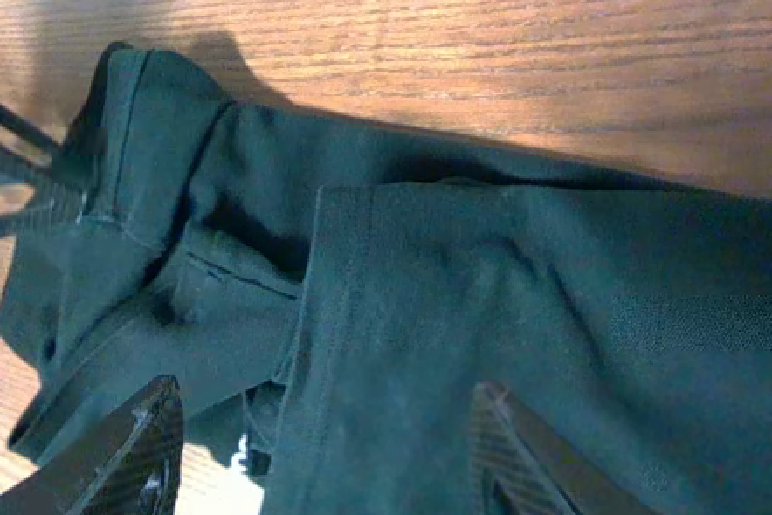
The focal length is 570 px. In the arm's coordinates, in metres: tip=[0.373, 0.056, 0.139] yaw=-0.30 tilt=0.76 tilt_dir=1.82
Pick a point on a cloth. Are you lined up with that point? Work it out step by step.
Cloth: pixel (516, 264)
Spot straight below the gripper: (487, 372)
Offset right in the image ≈ 0.013 m
Offset up in the image ≈ 0.040 m
Image right, in the arm's axes = (cos(yaw), sin(yaw)) = (cos(-0.30), sin(-0.30)) = (0.955, -0.296)
Image up, in the arm's axes = (-sin(yaw), cos(yaw)) = (0.296, 0.955)
Move = offset right · image right + offset up · image up = 0.013 · (0.955, -0.296) + 0.040 · (0.296, 0.955) = (0.024, 0.034) m
Goal = tip + move = (0.373, 0.056) + (0.024, 0.034) = (0.397, 0.090) m
Distance to move = √(0.024² + 0.034²) = 0.042 m
Lined up (within 0.02 m)? 0.042 ≥ 0.02, so no
